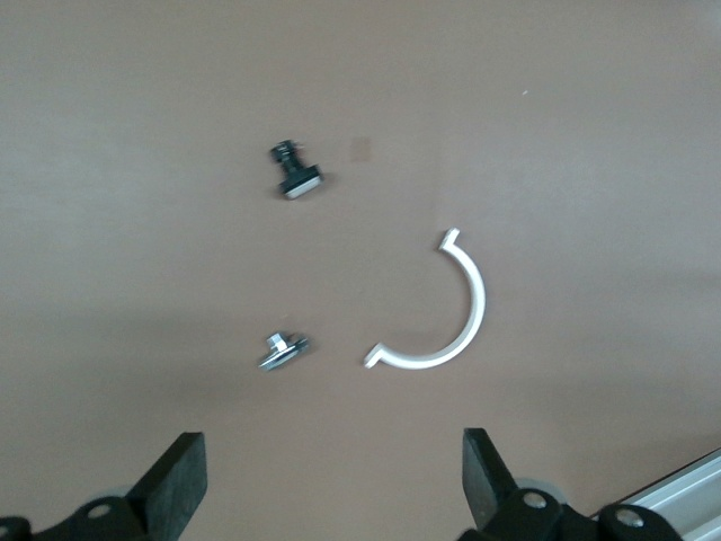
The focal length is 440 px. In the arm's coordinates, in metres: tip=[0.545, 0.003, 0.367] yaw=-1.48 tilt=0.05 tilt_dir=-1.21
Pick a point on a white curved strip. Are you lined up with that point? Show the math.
White curved strip: at (381, 354)
Spot straight below the gripper: (341, 303)
Error right in the picture ≈ 0.047 m
Error up in the picture ≈ -0.064 m
Picture right, in the arm's axes = (cos(yaw), sin(yaw)) = (cos(-1.48), sin(-1.48)) = (0.091, -0.996)
Picture up, in the arm's axes = (-sin(yaw), cos(yaw)) = (0.996, 0.091)
Move = error right * picture right + error up * picture up = 0.047 * (0.091, -0.996) + (-0.064) * (0.996, 0.091) = (-0.059, -0.053) m
Target = tip + move = (0.545, 0.003) + (-0.059, -0.053) = (0.486, -0.050) m
Distance to move = sqrt((-0.059)^2 + (-0.053)^2) = 0.079 m
Lined up (within 0.02 m)? 0.079 >= 0.02, so no
